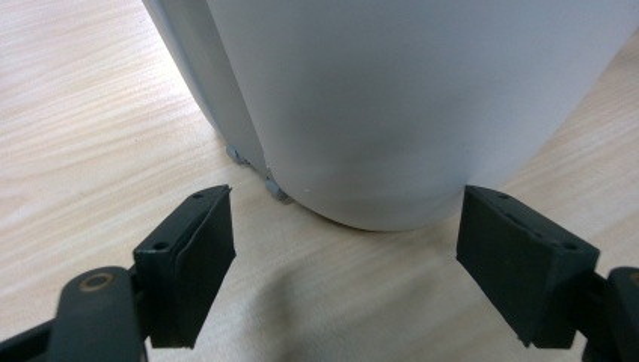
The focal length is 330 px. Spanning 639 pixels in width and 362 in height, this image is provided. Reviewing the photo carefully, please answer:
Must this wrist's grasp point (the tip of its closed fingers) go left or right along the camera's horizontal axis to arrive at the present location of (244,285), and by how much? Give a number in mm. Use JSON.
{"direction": "left", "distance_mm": 38}

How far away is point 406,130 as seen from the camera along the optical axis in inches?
3.29

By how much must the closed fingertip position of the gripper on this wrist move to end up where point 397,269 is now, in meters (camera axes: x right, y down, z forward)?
(0.020, 0.026, 0.010)

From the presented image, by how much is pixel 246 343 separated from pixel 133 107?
158 millimetres

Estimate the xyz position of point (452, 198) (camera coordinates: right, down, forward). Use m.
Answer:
(0.040, 0.005, 0.097)

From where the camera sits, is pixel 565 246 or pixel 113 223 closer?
pixel 565 246

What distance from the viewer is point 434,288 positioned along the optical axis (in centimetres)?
11.8

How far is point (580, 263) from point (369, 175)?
5.4 cm

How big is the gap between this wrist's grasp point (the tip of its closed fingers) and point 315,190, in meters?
0.012

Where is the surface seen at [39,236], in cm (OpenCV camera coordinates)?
(-12.5, 2.4, 14.5)

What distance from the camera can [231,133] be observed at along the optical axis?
5.53 inches

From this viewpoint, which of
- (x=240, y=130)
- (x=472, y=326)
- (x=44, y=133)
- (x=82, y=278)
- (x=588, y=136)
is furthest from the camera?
(x=44, y=133)

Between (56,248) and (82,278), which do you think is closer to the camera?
(82,278)

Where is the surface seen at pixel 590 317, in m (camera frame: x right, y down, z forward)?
(0.051, 0.026, 0.061)

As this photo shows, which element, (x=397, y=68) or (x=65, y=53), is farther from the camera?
(x=65, y=53)

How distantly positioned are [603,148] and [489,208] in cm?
11.2

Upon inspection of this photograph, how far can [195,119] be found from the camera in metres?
0.185

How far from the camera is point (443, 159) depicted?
0.094 metres

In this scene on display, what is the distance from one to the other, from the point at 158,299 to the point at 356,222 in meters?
0.075

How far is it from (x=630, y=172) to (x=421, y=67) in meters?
0.133

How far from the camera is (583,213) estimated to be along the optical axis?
5.12 inches

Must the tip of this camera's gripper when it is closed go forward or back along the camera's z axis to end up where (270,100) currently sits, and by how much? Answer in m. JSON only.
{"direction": "back", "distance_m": 0.025}

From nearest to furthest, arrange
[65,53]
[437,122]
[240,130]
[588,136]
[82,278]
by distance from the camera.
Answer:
[82,278] → [437,122] → [240,130] → [588,136] → [65,53]

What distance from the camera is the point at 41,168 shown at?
172 mm

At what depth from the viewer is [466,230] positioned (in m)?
0.090

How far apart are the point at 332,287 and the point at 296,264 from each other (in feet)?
0.055

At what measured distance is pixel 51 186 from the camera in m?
0.163
